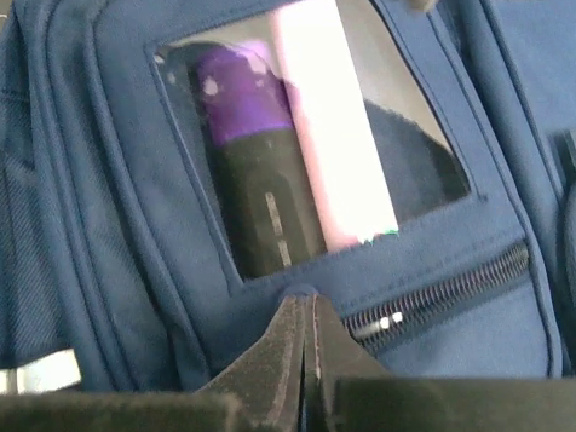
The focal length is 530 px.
Looking through the camera, pixel [228, 260] is about 0.152 m away.
Looking through the camera, pixel [142, 122] is about 0.156 m away.
Looking through the camera, pixel [454, 307] is about 0.149 m away.
Looking through the camera, pixel [36, 110] is about 0.163 m away.
Looking through the camera, pixel [61, 380] is about 0.157 m away.
Looking through the camera, pixel [235, 13] is about 0.168 m away.
